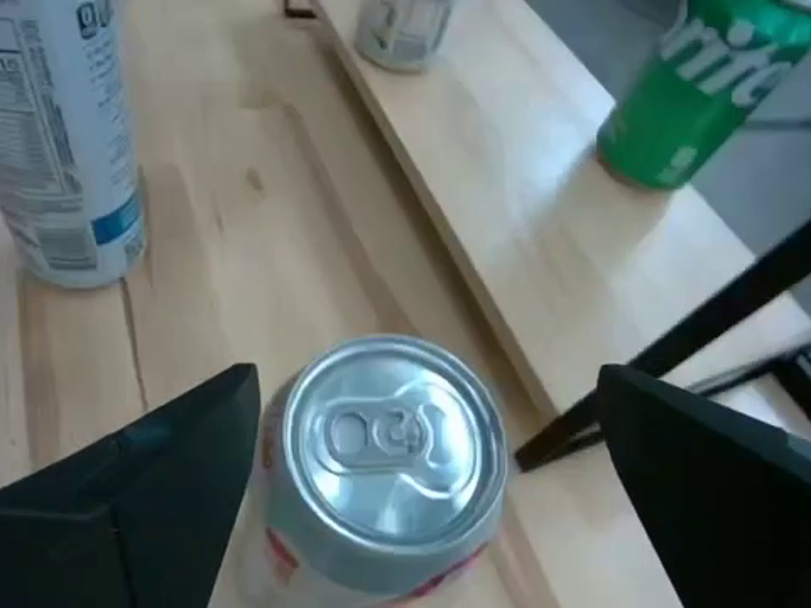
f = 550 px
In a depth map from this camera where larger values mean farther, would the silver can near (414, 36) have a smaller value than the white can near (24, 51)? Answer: no
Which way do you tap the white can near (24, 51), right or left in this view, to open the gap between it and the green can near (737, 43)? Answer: left
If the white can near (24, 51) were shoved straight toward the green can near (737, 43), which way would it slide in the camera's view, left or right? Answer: right
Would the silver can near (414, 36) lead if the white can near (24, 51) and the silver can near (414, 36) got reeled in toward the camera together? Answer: no
